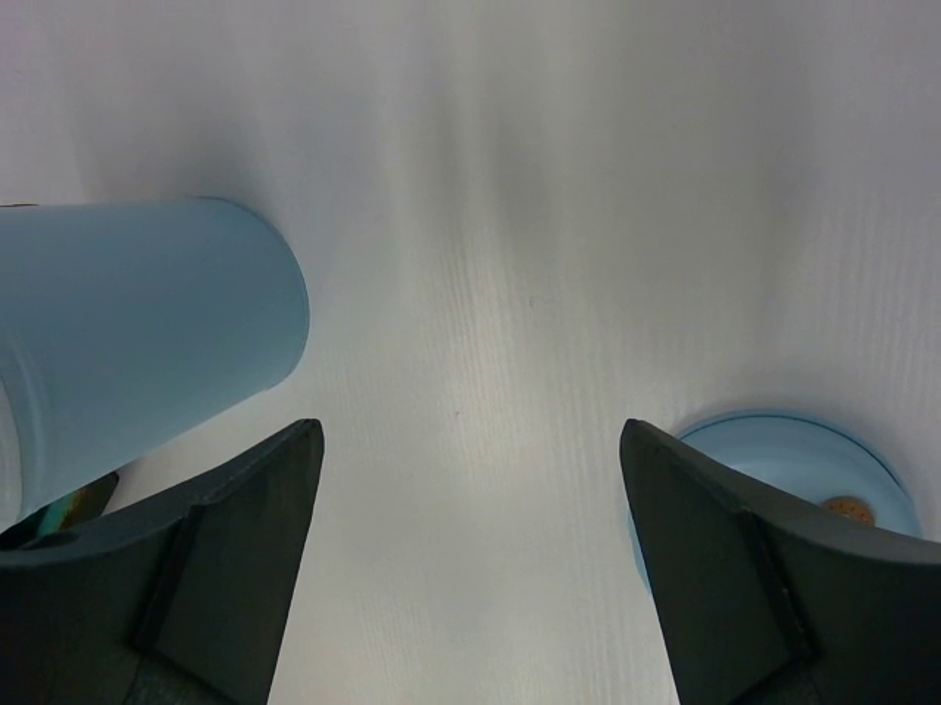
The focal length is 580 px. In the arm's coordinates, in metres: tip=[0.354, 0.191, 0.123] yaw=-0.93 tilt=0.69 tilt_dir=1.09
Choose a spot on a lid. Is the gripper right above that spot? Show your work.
Lid: at (11, 481)
Spot straight below the gripper: (560, 341)
Offset right in the picture ≈ -0.128 m
Offset up in the picture ≈ -0.018 m
Picture right, in the arm's axes = (cos(yaw), sin(yaw)) = (cos(-0.93), sin(-0.93)) = (0.598, -0.802)
Picture up, in the arm's axes = (-sin(yaw), cos(yaw)) = (0.802, 0.598)
Move = offset right × picture right + offset up × picture up = -0.128 × (0.598, -0.802) + (-0.018) × (0.802, 0.598) = (-0.091, 0.092) m
New position = tip + move = (0.354, 0.191) + (-0.091, 0.092) = (0.263, 0.283) m
Length of the move = √((-0.091)² + 0.092²) = 0.129 m
Lined up (within 0.02 m)? 0.129 ≥ 0.02, so no
